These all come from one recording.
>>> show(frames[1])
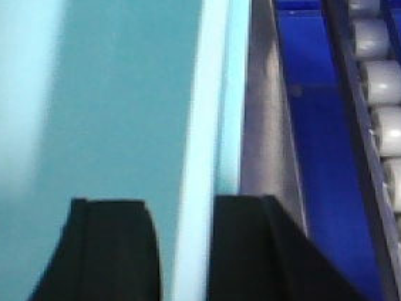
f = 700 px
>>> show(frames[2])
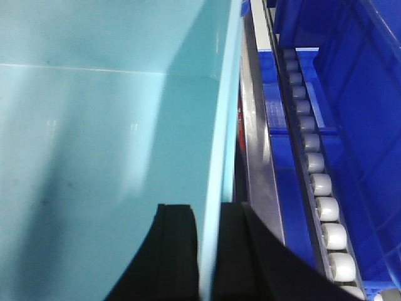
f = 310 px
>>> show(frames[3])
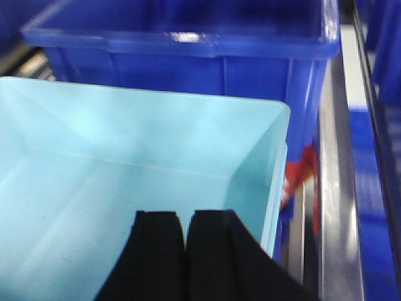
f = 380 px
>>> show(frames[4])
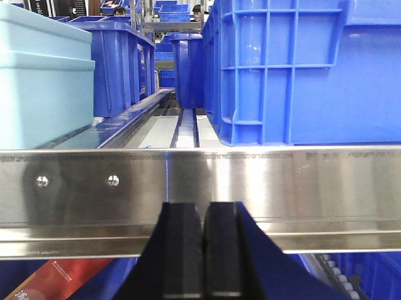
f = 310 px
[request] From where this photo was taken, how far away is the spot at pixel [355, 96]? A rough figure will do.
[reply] 0.32 meters
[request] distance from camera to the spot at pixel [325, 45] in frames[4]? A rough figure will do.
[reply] 0.30 meters
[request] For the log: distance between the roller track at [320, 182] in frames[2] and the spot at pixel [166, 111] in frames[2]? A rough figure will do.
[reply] 0.30 meters
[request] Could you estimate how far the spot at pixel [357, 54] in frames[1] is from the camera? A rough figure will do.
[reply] 0.47 meters
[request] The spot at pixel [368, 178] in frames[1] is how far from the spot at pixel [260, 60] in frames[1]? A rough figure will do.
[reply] 0.10 meters
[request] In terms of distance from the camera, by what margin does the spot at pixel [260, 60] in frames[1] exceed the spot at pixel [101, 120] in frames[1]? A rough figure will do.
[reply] 0.19 meters
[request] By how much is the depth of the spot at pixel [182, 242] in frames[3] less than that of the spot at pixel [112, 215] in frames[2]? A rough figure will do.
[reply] 0.09 meters
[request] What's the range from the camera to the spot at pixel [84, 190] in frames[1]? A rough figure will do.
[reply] 0.21 meters
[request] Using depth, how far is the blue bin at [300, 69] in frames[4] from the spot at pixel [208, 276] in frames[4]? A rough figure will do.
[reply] 0.27 meters
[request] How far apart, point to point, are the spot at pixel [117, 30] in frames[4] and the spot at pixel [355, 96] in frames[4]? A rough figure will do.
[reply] 0.41 meters
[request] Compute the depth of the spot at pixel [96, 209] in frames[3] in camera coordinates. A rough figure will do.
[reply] 0.41 meters
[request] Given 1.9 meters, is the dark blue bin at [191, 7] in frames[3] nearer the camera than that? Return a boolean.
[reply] true
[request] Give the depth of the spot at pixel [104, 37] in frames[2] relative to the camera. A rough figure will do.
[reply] 0.20 meters
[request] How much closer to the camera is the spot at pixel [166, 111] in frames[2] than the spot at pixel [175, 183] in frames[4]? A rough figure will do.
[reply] 0.05 meters
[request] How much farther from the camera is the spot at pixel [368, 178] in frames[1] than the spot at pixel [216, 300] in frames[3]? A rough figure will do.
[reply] 0.35 meters
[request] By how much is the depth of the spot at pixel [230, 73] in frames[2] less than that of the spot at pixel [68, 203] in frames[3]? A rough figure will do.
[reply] 0.27 meters
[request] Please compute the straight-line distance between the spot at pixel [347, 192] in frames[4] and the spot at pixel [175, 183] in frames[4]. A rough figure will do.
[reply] 0.15 meters
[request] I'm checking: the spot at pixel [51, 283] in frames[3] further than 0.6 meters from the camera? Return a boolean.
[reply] false
